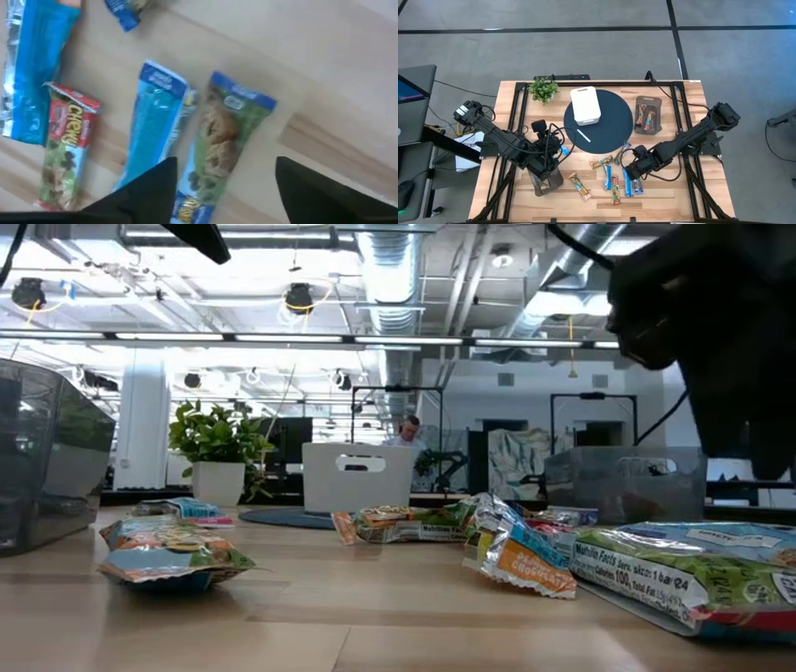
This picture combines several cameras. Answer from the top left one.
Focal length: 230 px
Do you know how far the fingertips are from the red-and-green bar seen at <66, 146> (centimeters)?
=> 13.1 cm
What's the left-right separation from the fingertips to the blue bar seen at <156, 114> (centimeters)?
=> 4.3 cm left
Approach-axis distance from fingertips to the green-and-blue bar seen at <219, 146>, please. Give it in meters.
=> 0.033 m
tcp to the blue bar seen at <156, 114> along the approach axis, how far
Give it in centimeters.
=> 4.6 cm
